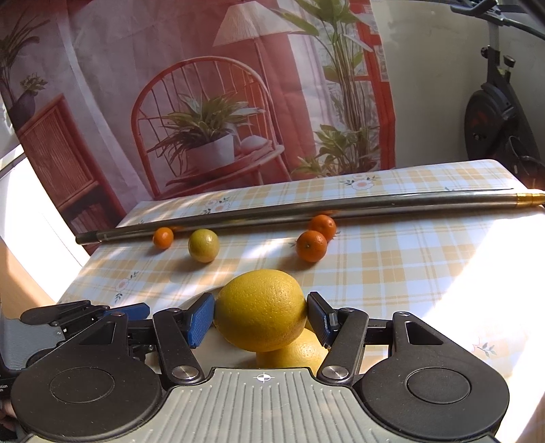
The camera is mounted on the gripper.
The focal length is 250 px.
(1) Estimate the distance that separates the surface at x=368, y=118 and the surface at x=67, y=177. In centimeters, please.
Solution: 101.4
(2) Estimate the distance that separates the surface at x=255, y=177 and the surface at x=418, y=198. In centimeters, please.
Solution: 55.7
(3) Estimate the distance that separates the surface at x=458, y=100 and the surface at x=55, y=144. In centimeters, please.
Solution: 174.2
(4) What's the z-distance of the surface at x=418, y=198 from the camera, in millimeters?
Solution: 298
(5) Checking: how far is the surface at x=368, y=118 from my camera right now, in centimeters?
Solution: 79.6
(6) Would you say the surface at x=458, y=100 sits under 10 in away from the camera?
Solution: No.
